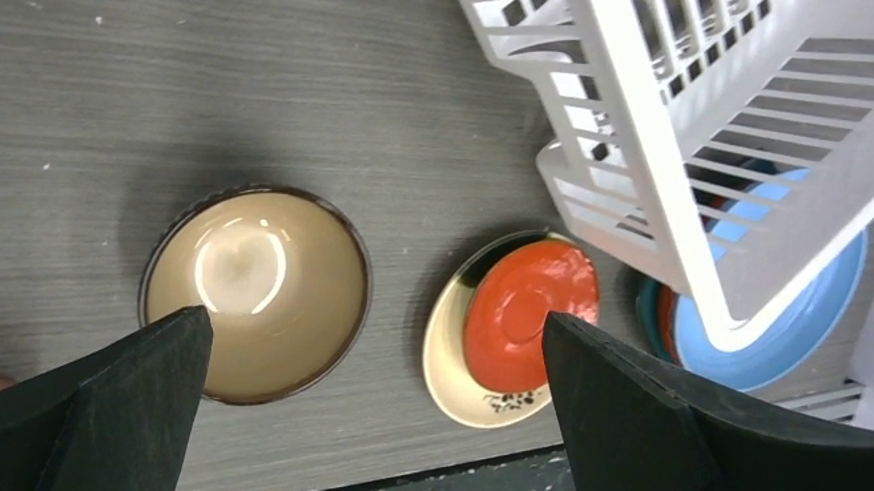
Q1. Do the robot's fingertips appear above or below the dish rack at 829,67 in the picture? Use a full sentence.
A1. In the picture, the robot's fingertips are below the dish rack at 829,67.

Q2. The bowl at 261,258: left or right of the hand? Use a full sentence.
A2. From the hand's current position, the bowl at 261,258 is to the left.

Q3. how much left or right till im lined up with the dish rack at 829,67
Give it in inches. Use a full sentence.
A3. I need to move sideways to line up with the dish rack at 829,67, and the move is 12.5 in to the right.

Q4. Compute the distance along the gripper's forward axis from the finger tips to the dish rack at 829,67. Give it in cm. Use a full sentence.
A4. Measured along the approach axis, the fingertips are short of the dish rack at 829,67 by 27.1 cm.

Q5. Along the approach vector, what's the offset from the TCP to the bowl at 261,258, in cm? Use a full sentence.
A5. Only counting the approach direction, the bowl at 261,258 is forward of the fingertip plane by 11.9 cm.

